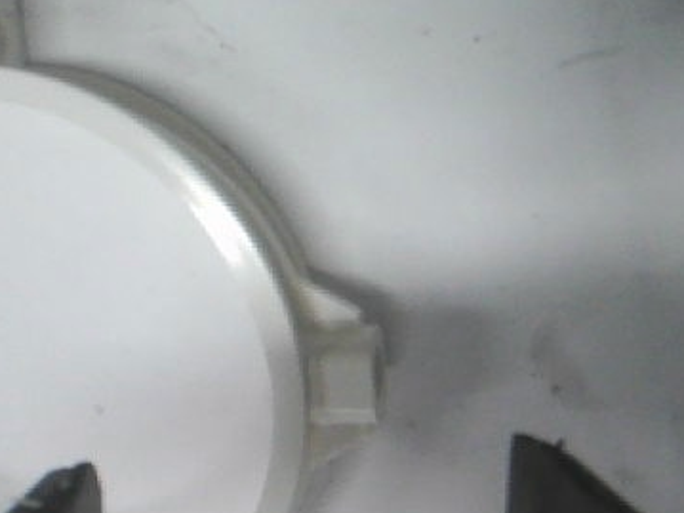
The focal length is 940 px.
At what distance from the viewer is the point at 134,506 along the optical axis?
0.640ft

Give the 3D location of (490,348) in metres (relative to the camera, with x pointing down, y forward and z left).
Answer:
(0.017, 0.174, -0.027)

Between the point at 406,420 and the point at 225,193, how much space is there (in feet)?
0.185

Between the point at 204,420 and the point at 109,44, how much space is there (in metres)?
0.076

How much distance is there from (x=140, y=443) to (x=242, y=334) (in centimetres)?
3.4

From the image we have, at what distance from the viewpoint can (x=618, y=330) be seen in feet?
0.555

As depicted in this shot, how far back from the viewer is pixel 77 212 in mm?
186

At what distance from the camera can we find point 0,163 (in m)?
0.188

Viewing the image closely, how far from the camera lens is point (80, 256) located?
0.188 m

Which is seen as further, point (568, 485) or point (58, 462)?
point (58, 462)

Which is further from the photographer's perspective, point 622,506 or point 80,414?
point 80,414

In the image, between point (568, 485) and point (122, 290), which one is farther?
point (122, 290)

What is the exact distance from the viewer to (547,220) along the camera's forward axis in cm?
16.8

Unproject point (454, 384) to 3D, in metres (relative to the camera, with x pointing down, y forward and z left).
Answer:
(0.024, 0.177, -0.021)

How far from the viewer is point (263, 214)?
171 millimetres

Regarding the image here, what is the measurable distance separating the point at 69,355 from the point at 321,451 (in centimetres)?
5.9

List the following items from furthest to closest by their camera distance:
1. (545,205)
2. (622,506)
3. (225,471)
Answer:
1. (225,471)
2. (545,205)
3. (622,506)

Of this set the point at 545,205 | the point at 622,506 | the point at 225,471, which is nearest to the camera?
the point at 622,506

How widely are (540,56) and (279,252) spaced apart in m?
0.056

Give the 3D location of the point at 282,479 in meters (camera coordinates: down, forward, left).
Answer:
(0.040, 0.168, 0.011)

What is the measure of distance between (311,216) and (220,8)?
1.64 inches

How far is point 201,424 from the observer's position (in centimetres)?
18.9

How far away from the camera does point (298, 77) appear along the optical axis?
0.564ft
